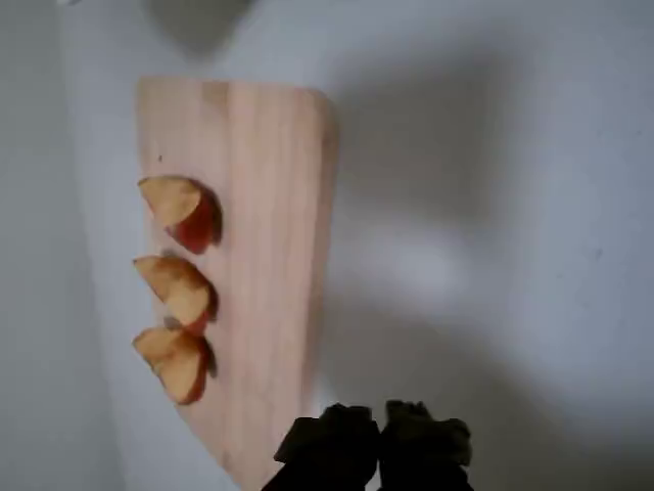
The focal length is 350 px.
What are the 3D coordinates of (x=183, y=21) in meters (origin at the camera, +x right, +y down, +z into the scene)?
(-0.061, -0.130, 0.188)

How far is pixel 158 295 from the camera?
0.589 ft

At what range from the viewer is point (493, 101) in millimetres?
96

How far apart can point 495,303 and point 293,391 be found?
0.324 ft

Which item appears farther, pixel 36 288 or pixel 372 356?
pixel 36 288

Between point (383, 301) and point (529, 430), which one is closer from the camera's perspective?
point (529, 430)

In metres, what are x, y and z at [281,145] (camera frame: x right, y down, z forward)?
(-0.006, -0.047, 0.136)

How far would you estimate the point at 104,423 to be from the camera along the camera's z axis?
58.1cm

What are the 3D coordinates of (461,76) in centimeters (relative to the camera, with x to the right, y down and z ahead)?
(4.6, -5.4, 10.0)

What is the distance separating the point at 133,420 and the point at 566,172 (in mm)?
556

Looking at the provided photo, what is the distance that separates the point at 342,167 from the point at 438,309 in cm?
6.3

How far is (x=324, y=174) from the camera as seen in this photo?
0.135m

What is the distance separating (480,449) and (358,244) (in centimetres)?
8.4

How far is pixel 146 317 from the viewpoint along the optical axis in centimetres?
34.9

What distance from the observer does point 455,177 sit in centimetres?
10.8

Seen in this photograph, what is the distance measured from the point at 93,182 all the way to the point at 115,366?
0.257 metres

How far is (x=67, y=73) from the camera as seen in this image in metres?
0.349

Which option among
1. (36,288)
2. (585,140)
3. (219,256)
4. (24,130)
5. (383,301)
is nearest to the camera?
(585,140)

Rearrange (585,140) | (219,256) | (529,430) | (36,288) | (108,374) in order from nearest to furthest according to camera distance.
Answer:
(585,140) → (529,430) → (219,256) → (36,288) → (108,374)

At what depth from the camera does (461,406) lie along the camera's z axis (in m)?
0.126

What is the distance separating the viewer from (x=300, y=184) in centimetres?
13.5

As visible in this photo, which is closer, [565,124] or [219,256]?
[565,124]

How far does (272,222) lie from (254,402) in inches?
4.07
